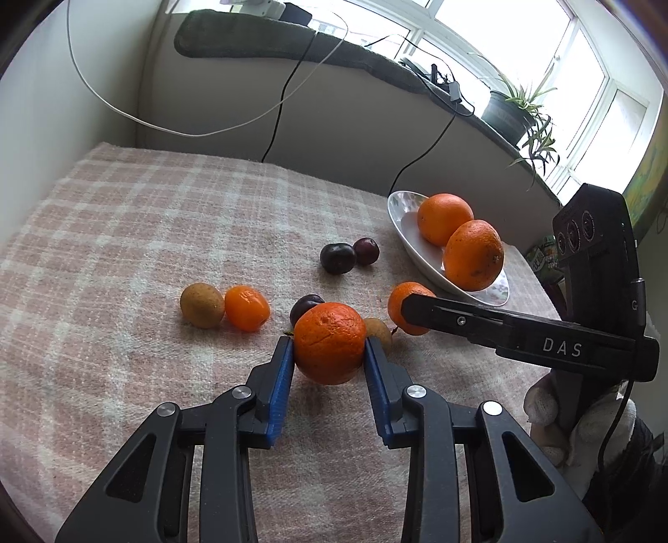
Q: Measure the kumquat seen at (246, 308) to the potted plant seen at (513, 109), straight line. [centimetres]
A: 70.0 cm.
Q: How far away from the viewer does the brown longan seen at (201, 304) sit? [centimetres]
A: 12.4 cm.
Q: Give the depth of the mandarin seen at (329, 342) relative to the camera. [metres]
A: 0.107 m.
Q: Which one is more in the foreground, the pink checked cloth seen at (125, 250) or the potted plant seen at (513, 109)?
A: The pink checked cloth.
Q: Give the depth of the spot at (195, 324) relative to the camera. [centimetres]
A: 12.7 cm.
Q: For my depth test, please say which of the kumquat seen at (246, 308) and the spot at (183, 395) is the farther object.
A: The kumquat seen at (246, 308).
